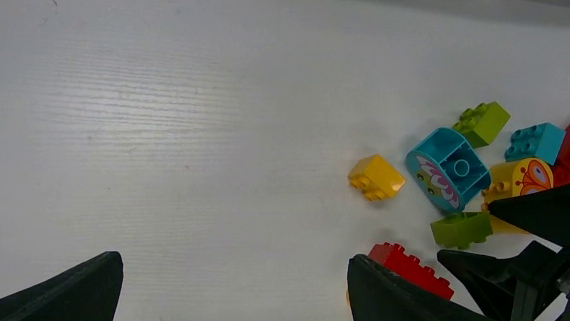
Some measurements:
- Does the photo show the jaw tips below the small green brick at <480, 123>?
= yes
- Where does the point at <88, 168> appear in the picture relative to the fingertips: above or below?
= above
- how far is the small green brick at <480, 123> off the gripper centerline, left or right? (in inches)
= 7.5 right
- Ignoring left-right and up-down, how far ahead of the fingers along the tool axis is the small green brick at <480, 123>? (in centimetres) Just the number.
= 17.2
